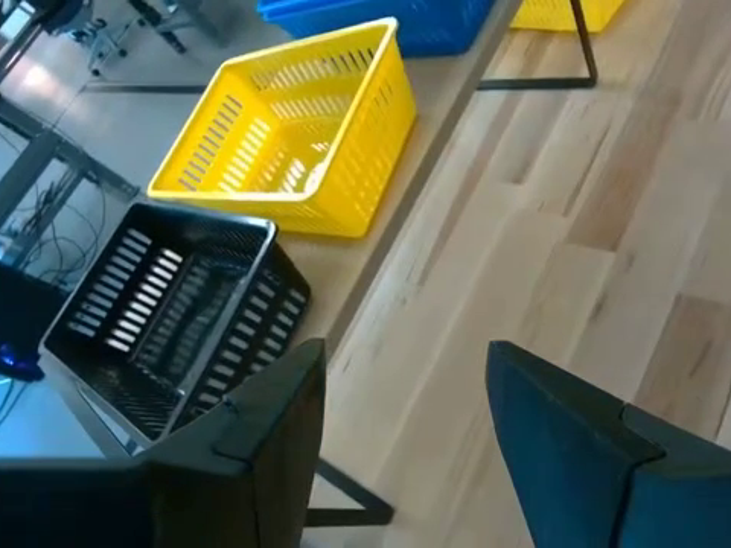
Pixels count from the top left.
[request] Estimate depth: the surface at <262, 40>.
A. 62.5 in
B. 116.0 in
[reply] B. 116.0 in
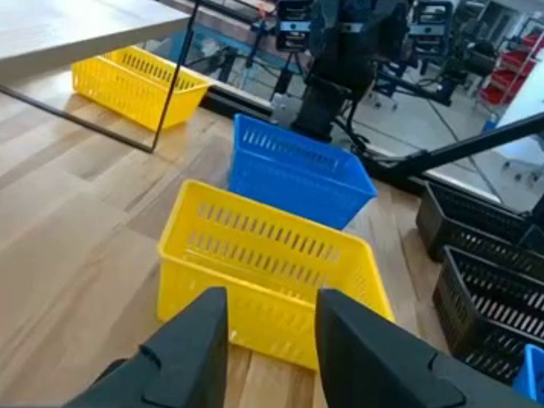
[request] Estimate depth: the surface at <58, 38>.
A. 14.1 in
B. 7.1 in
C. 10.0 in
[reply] C. 10.0 in
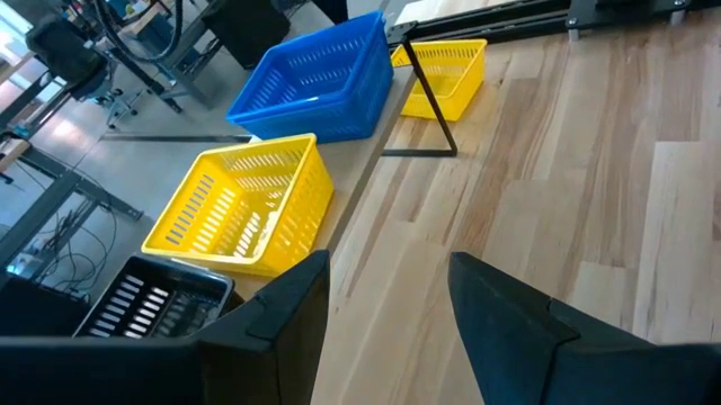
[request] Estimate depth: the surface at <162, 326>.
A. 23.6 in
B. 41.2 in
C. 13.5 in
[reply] C. 13.5 in
